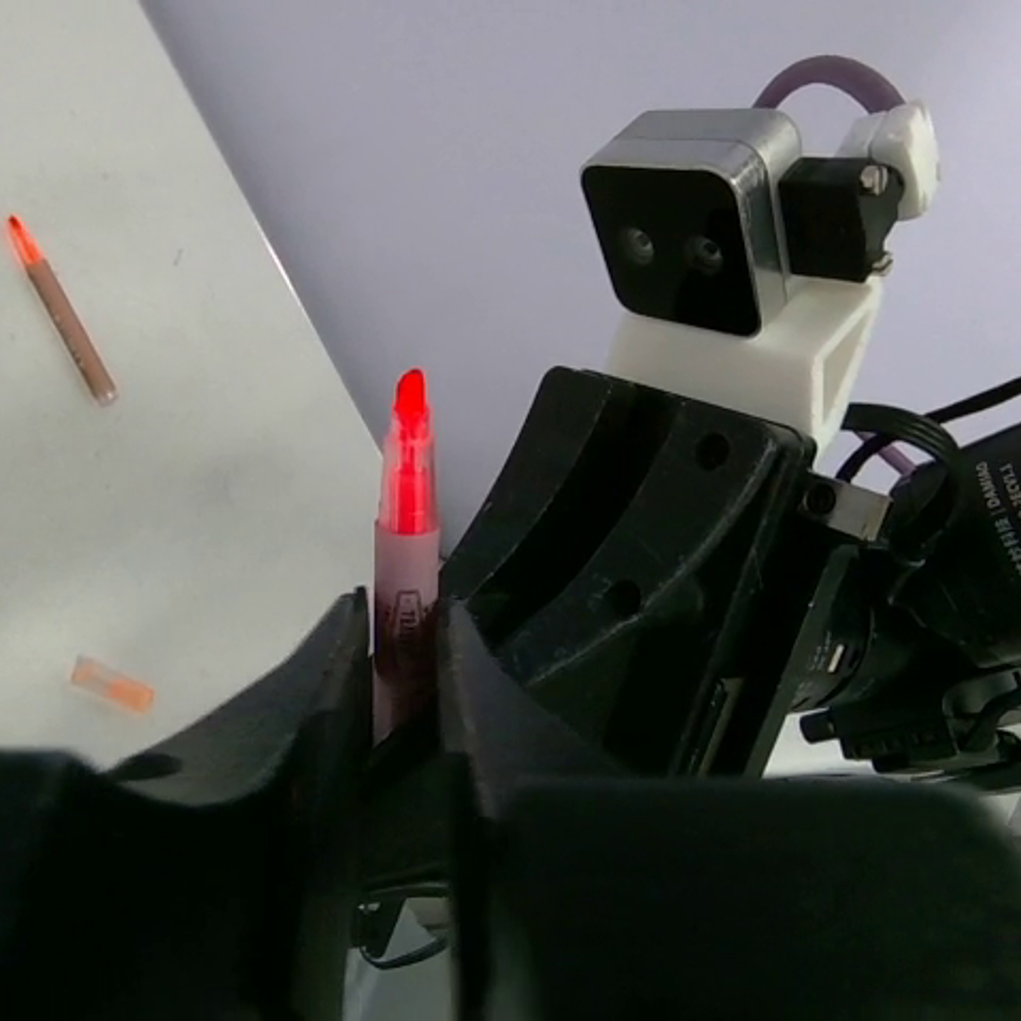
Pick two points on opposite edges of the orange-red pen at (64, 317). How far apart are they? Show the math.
True size ≈ 10.7 cm
Edge pixels: (9, 218), (110, 400)
Size in pixels = √((110 − 9)² + (400 − 218)²) = 208 px
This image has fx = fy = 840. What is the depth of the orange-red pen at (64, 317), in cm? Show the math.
Depth = focal length × true size / size in pixels = 840 × 10.7 / 208 = 43.2 cm
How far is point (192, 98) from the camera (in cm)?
68.3
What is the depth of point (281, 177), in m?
0.695
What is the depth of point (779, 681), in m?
0.168
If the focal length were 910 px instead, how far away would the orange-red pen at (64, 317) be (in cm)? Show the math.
Depth = focal length × true size / size in pixels = 910 × 10.7 / 208 = 46.8 cm
